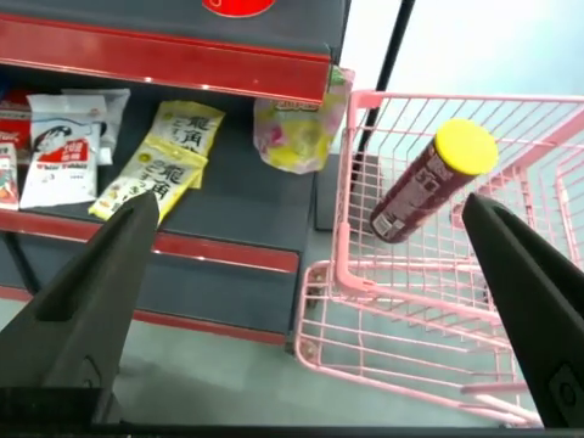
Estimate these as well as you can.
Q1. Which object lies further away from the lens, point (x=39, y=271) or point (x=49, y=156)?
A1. point (x=39, y=271)

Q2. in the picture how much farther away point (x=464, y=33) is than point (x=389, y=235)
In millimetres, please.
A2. 1270

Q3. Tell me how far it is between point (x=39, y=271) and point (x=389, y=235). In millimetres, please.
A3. 959

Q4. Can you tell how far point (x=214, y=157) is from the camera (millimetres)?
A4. 767

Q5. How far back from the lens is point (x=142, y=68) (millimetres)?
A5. 337

